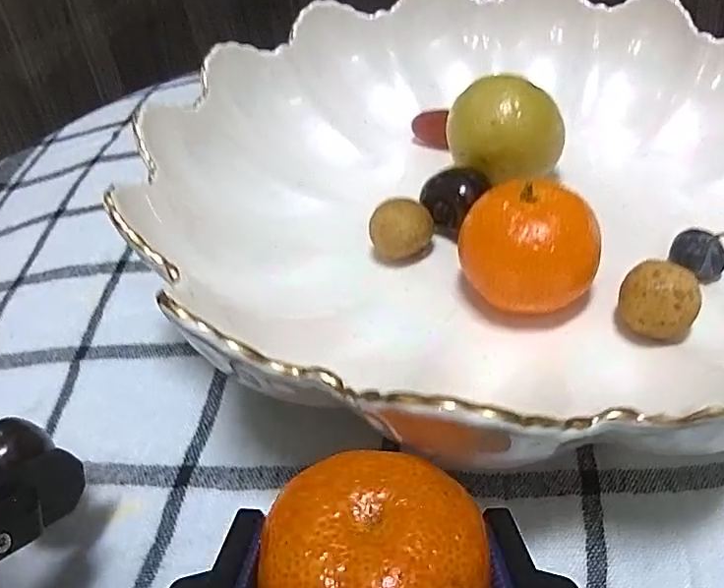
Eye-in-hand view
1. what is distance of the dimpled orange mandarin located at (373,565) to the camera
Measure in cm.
Looks like 8.7cm.
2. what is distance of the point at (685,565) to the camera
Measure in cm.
Looks like 12.9cm.
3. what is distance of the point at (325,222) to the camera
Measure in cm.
Looks like 24.7cm.
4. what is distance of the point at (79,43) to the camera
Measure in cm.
Looks like 48.2cm.
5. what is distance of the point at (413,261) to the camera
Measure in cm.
Looks like 22.2cm.
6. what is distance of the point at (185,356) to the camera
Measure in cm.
Looks like 21.0cm.
